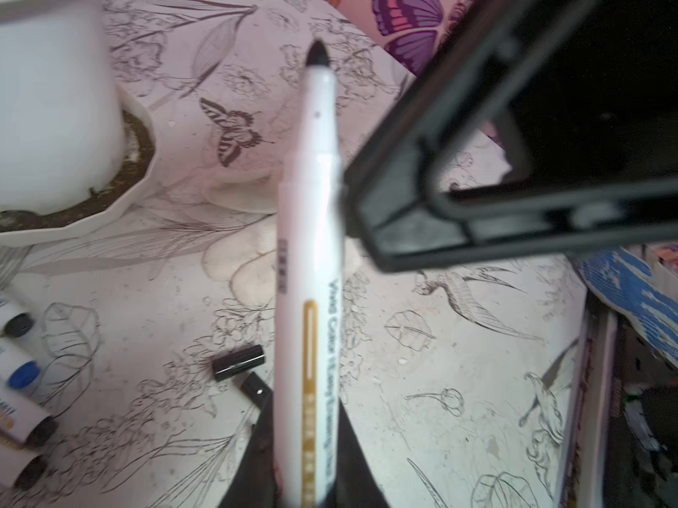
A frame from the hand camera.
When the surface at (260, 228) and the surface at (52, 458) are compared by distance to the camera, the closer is the surface at (52, 458).
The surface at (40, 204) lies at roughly 16.4 centimeters from the camera.
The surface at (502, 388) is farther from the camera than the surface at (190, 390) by 10.3 centimeters.
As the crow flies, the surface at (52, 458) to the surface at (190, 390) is 7.0 centimeters.
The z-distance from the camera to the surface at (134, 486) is 14.3 centimeters.
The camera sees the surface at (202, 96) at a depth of 28.7 centimeters.
